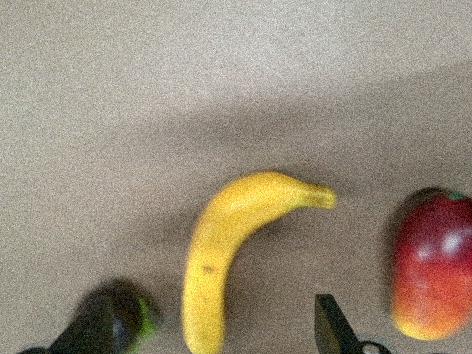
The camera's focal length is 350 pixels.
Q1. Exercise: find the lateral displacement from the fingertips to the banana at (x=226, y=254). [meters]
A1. right: 0.002

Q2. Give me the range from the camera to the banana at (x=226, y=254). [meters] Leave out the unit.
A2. 0.262

